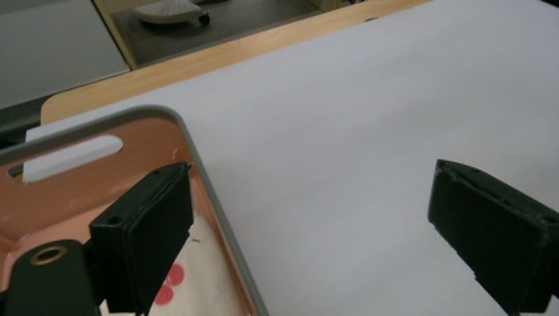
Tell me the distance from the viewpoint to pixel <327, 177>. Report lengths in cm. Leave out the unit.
29.1
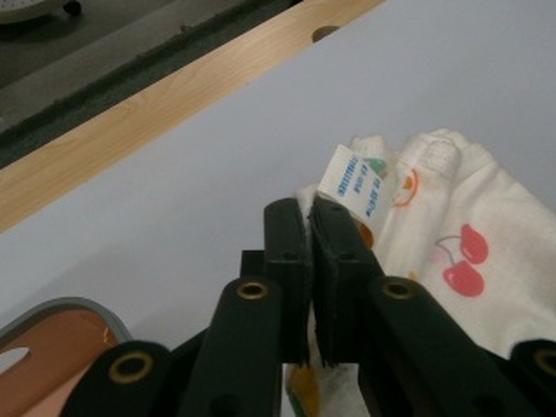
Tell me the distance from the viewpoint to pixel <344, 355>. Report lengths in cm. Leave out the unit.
8.1
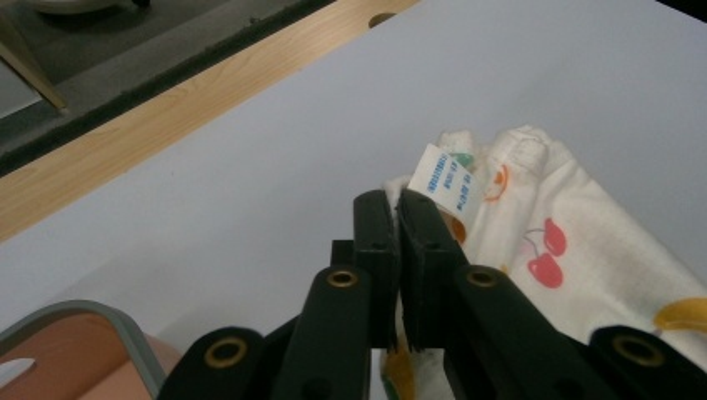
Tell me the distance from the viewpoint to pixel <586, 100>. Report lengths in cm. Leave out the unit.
36.2
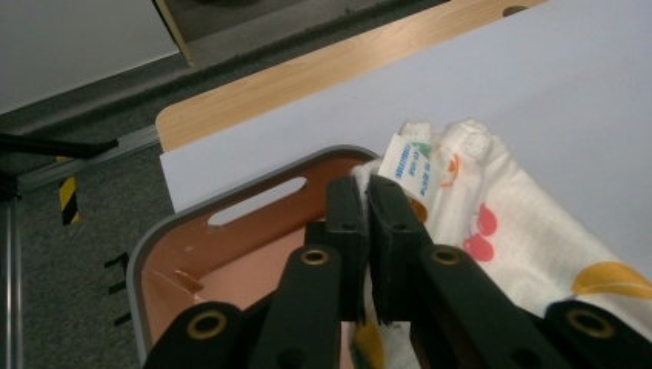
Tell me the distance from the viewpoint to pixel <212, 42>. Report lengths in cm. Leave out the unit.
143.7
